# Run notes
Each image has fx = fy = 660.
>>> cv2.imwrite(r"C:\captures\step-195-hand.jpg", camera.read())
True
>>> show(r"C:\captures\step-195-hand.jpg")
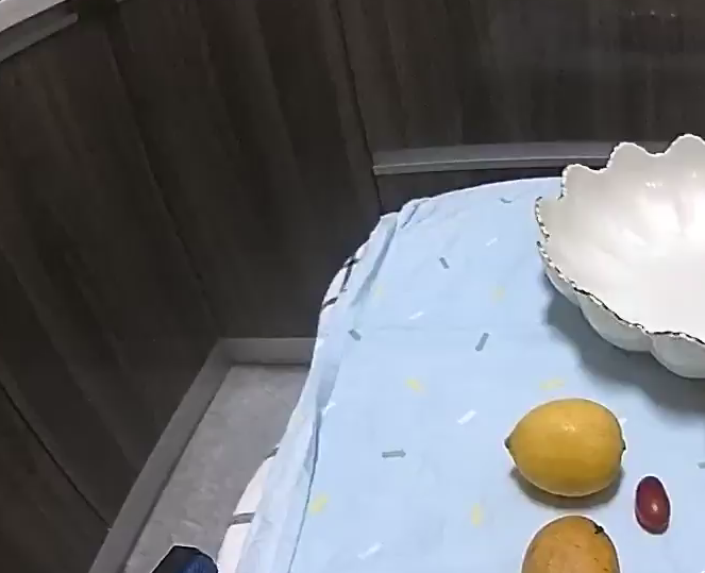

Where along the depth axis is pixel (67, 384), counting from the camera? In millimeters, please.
858 millimeters
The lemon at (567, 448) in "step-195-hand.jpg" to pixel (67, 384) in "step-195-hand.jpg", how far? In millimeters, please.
752 millimeters
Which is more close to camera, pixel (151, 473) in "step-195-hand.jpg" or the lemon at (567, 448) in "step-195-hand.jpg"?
the lemon at (567, 448) in "step-195-hand.jpg"
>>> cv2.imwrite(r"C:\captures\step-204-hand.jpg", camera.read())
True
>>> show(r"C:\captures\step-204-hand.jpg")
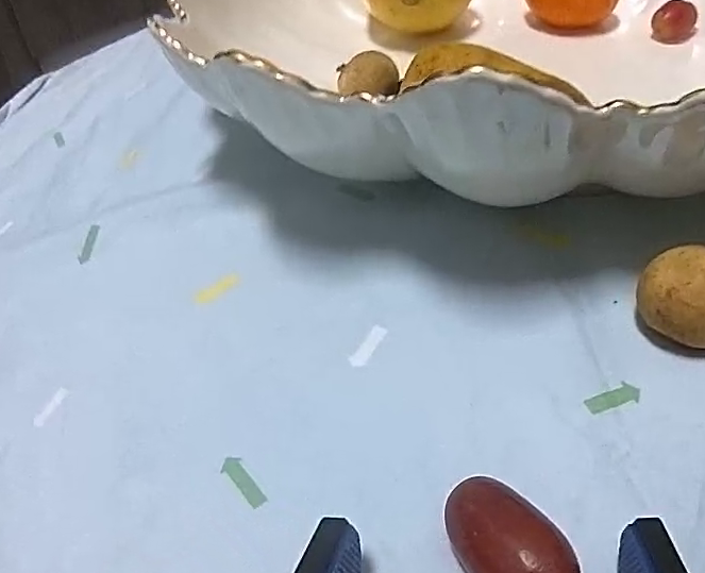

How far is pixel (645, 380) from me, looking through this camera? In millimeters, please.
144 millimeters
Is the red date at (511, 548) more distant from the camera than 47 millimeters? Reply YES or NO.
YES
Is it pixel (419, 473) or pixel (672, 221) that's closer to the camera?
pixel (419, 473)
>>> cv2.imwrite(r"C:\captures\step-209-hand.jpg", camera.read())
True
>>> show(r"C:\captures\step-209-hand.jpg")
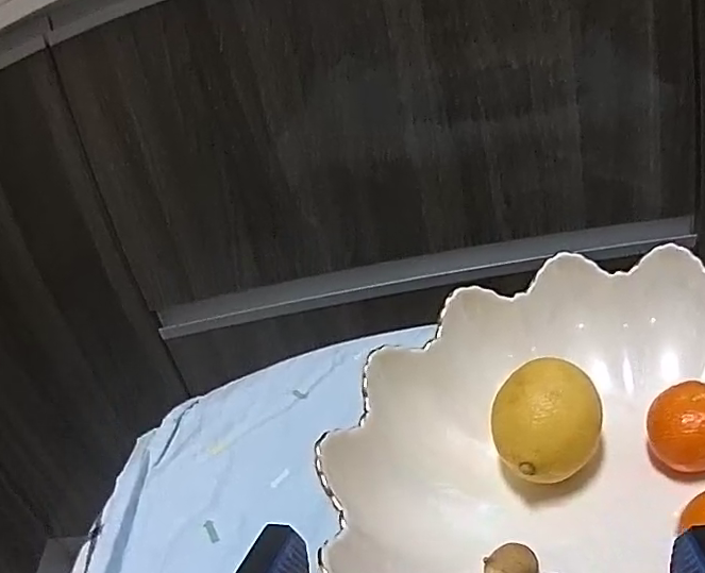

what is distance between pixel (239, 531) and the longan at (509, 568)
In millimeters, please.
152 millimeters
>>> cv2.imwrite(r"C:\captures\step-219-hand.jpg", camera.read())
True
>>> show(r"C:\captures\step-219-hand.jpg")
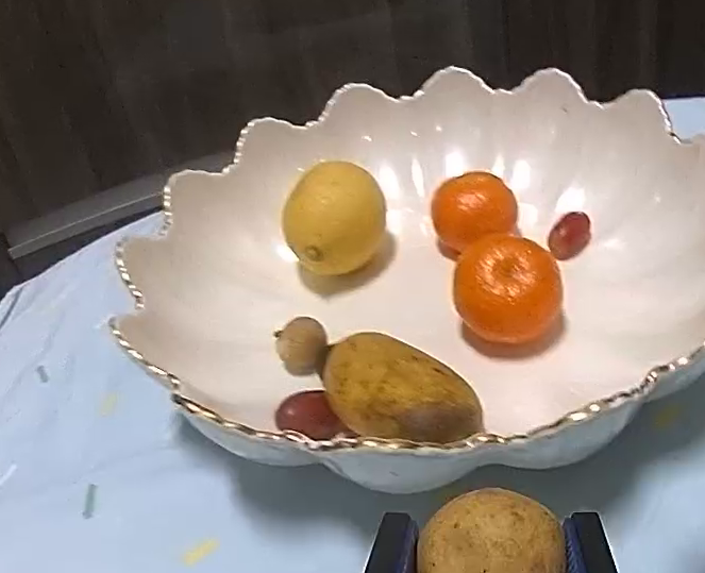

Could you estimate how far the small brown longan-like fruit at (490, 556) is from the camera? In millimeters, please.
98 millimeters
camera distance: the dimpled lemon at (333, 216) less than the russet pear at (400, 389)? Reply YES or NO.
NO
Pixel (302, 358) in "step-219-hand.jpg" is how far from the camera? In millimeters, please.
284 millimeters
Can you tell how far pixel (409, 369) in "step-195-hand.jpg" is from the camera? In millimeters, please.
450 millimeters
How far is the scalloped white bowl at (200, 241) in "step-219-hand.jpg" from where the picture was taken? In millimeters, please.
334 millimeters
